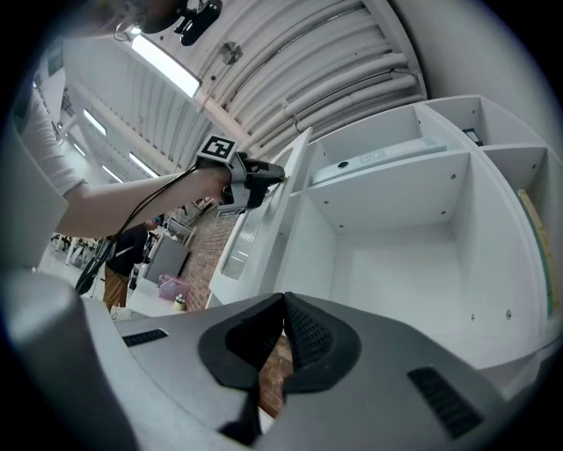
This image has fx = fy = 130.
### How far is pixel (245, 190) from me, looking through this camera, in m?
0.265

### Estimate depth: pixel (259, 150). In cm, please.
138.0

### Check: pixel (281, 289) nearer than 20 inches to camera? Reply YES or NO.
YES

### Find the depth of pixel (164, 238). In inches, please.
72.8

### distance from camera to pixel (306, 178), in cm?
37.2

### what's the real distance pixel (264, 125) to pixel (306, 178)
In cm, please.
112.0

